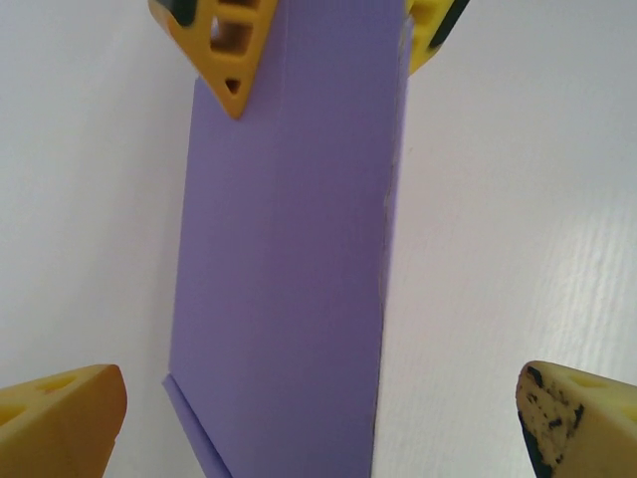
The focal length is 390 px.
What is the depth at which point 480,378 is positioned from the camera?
22.0 centimetres

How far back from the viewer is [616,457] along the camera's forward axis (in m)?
0.063

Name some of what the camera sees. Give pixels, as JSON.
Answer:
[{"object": "box", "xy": [288, 249]}]

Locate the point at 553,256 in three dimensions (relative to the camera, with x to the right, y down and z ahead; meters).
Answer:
(0.143, 0.010, 0.231)

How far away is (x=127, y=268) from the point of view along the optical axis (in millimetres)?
273

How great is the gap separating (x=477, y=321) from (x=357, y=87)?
19.0 cm

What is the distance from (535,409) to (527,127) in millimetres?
222

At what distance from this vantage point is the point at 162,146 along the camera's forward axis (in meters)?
0.296

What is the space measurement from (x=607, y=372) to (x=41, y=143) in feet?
1.394

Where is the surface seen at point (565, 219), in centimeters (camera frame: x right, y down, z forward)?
(15.3, -1.2, 23.5)

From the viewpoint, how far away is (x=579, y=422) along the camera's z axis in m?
0.071

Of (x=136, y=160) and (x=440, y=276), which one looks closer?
(x=440, y=276)

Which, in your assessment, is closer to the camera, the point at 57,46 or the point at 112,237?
the point at 112,237

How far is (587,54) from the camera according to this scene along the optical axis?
0.261 meters

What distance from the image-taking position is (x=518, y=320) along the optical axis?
225 mm

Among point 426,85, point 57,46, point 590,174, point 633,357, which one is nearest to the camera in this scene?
point 633,357

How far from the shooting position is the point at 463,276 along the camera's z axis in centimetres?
23.7

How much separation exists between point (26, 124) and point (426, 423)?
37.9 centimetres
